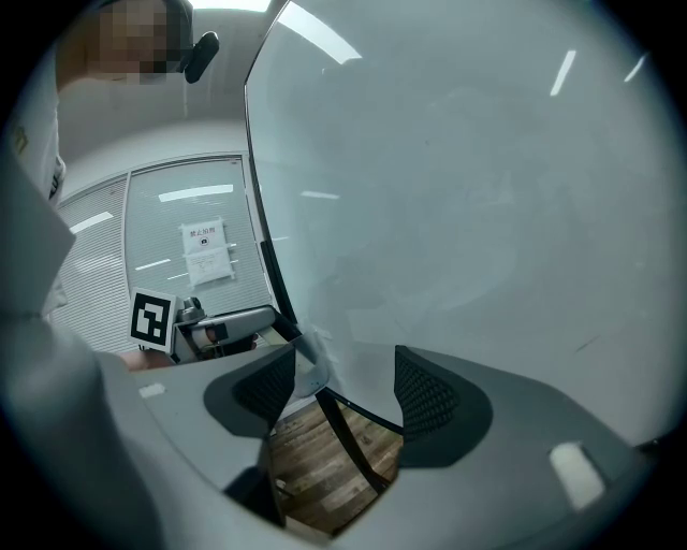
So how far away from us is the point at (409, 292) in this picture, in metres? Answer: ~0.112 m
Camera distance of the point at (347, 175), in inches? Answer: ~4.9 in
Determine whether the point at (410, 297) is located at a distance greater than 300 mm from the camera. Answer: no
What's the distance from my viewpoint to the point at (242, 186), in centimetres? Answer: ~118.0 cm
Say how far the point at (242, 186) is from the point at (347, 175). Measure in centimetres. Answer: ~152.7 cm
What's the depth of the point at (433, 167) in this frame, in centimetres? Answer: ~7.8 cm
